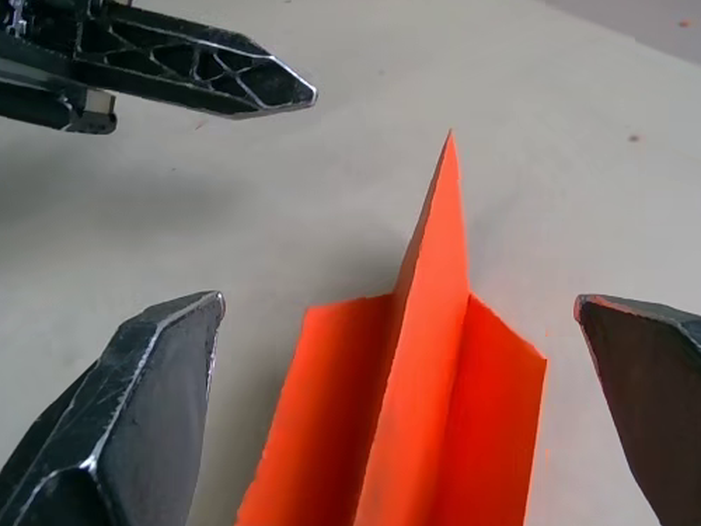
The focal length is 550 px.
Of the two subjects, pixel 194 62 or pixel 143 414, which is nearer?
pixel 143 414

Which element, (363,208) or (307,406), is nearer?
(307,406)

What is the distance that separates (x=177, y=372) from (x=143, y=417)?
0.012 metres

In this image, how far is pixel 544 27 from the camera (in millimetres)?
261

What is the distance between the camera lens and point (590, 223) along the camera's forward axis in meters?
0.183

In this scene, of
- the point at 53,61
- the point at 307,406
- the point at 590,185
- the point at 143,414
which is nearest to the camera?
the point at 143,414

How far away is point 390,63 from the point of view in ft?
0.854

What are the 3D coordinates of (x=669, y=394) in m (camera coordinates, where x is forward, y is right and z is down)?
(0.075, 0.045, 0.019)

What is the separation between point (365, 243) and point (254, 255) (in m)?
0.040

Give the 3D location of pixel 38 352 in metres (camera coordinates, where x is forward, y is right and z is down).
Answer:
(0.186, -0.105, 0.030)

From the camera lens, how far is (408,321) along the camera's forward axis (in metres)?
0.111

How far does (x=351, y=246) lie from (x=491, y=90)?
0.335ft

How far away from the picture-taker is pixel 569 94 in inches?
8.90

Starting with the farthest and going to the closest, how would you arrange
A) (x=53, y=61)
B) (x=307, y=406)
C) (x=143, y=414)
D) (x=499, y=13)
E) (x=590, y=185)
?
(x=499, y=13), (x=590, y=185), (x=53, y=61), (x=307, y=406), (x=143, y=414)

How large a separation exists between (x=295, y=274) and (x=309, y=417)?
0.074 m

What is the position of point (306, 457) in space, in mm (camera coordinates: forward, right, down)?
(118, -9, 42)

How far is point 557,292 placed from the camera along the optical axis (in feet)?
0.553

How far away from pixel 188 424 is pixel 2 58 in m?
0.131

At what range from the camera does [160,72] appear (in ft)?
0.575

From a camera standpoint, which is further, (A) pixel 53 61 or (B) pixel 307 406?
(A) pixel 53 61

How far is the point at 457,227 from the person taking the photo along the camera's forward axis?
0.136m

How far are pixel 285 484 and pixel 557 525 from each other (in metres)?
0.066

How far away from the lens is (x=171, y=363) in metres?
0.080
